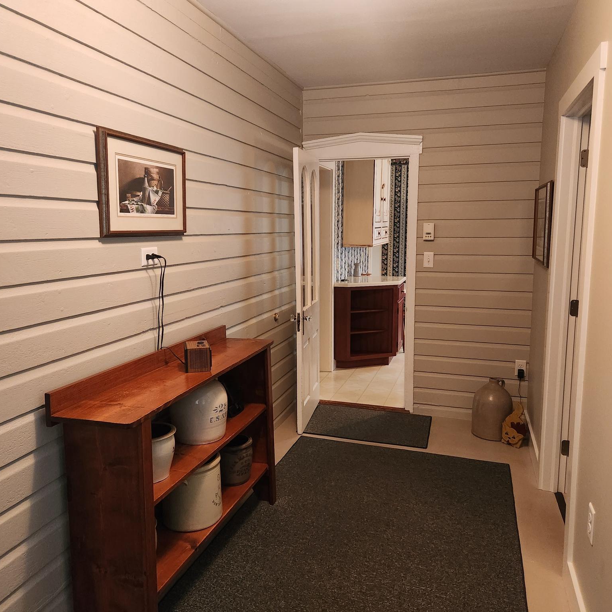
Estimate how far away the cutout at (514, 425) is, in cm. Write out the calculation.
Edge pixels: (521, 403), (506, 444)
True size: about 29.2 cm
Size in the image = sqrt((521 - 506)^2 + (444 - 403)^2) = 44 px
Focal length: about 540 px
Distance = focal length * true size / size in the image = 540 * 29.2 / 44 = 358.4 cm
